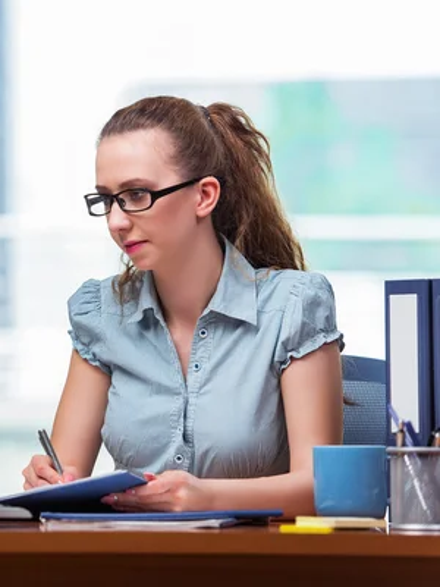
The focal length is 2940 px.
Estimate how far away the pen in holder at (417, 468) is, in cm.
366.2
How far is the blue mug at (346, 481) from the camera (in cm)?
370.7
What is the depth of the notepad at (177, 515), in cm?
366.5
